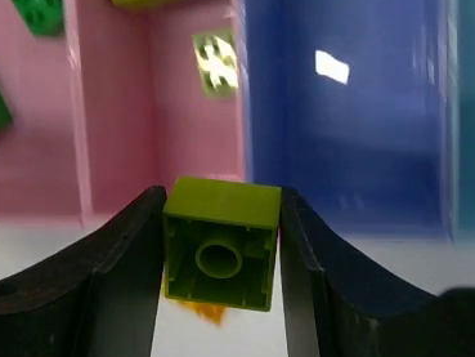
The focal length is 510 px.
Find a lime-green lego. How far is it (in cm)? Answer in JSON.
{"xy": [220, 222], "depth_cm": 12.9}
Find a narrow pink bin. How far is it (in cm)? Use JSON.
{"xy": [115, 117], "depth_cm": 24.0}
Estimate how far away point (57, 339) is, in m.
0.06
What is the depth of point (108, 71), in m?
0.23
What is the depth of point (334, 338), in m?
0.06
